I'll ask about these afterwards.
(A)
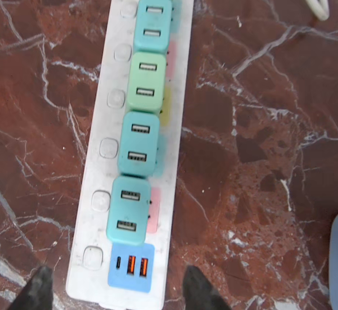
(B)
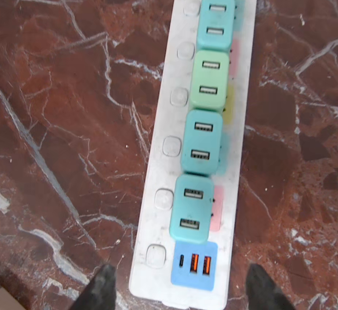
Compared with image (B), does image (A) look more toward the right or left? right
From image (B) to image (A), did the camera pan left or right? right
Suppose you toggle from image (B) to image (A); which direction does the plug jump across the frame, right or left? left
